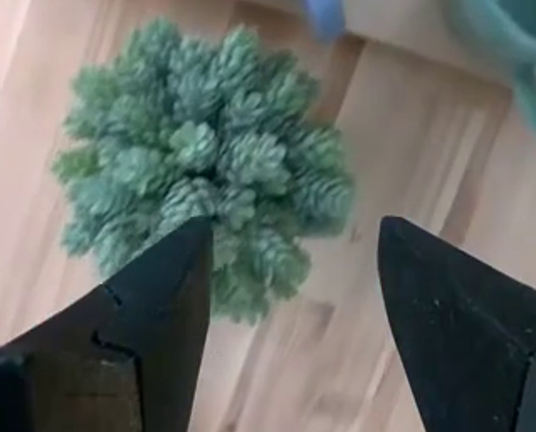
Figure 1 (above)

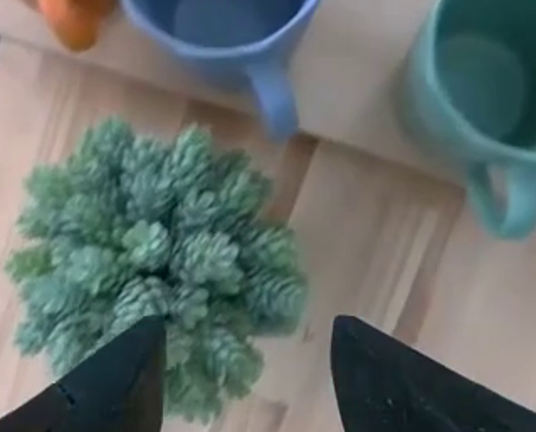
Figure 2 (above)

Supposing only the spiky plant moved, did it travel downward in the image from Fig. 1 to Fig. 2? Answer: Yes.
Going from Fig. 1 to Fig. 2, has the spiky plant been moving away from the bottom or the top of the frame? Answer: The top.
